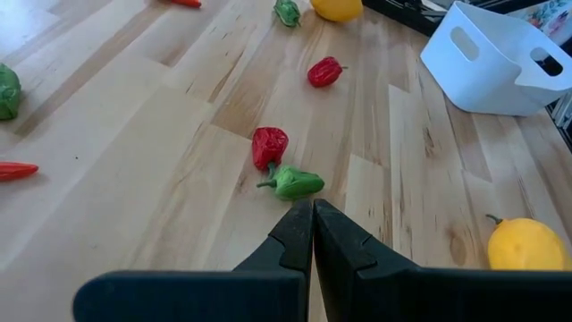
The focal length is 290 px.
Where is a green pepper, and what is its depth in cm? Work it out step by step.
Pixel: (297, 183)
Edges: (285, 199), (296, 168)
Span in the image = sqrt((296 - 285)**2 + (199 - 168)**2) = 33 px
Real span ~ 2.4 cm
Depth = focal length * real span / span in the image = 290 * 2.4 / 33 = 21.1 cm
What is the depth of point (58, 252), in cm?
15.3
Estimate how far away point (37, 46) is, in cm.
22.2
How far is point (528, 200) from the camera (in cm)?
32.5
